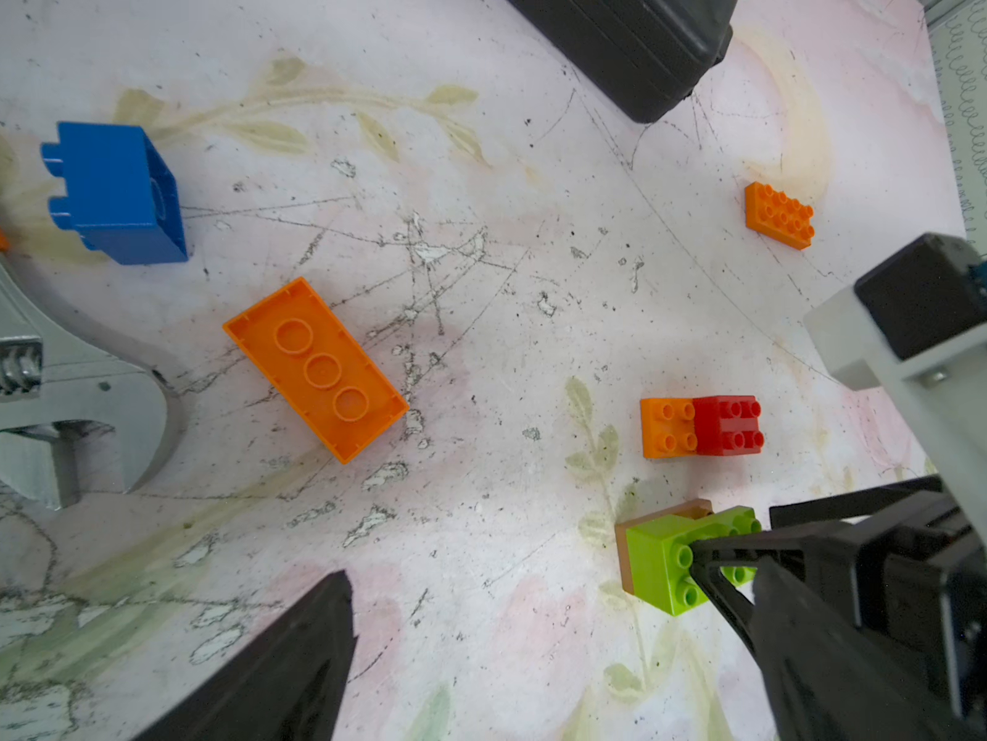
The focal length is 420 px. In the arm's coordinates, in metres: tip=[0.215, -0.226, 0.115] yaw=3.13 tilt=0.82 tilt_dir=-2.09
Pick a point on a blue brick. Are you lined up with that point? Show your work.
Blue brick: at (116, 192)
Spot straight below the gripper: (448, 531)
Gap right in the image ≈ -0.114 m
Gap up in the image ≈ 0.103 m
Image right, in the arm's axes = (cos(yaw), sin(yaw)) = (cos(3.13), sin(3.13)) = (-1.000, 0.012)
Image up, in the arm's axes = (-sin(yaw), cos(yaw)) = (-0.012, -1.000)
Move = gap right · image right + gap up · image up = -0.114 · (-1.000, 0.012) + 0.103 · (-0.012, -1.000) = (0.113, -0.104) m
Target = tip + move = (0.215, -0.226) + (0.113, -0.104) = (0.328, -0.330) m
Length of the move = √(0.113² + (-0.104)²) = 0.154 m
Lined up (within 0.02 m)? 0.154 ≥ 0.02, so no
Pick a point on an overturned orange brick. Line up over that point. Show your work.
Overturned orange brick: at (317, 368)
Spot straight below the gripper: (448, 531)
Gap right in the image ≈ -0.057 m
Gap up in the image ≈ 0.061 m
Image right, in the arm's axes = (cos(yaw), sin(yaw)) = (cos(3.13), sin(3.13)) = (-1.000, 0.012)
Image up, in the arm's axes = (-sin(yaw), cos(yaw)) = (-0.012, -1.000)
Move = gap right · image right + gap up · image up = -0.057 · (-1.000, 0.012) + 0.061 · (-0.012, -1.000) = (0.056, -0.062) m
Target = tip + move = (0.215, -0.226) + (0.056, -0.062) = (0.271, -0.288) m
Length of the move = √(0.056² + (-0.062)²) = 0.084 m
Lined up to begin with (within 0.02 m)? 0.084 ≥ 0.02, so no
